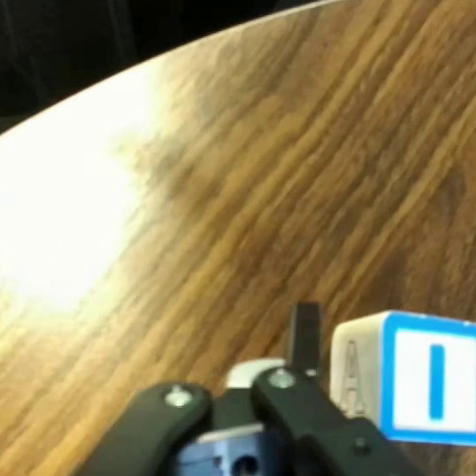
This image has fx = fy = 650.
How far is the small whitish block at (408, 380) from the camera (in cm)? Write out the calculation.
Physical size ≈ 3.0 cm
Opposite edges: (405, 441), (413, 313)
Apparent size = √((413 − 405)² + (441 − 313)²) = 128 px
Depth = focal length × physical size ÷ apparent size = 650 × 3.0 ÷ 128 = 15.2 cm
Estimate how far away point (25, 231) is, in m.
0.158
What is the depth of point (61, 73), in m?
1.185
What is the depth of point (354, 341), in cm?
16.6
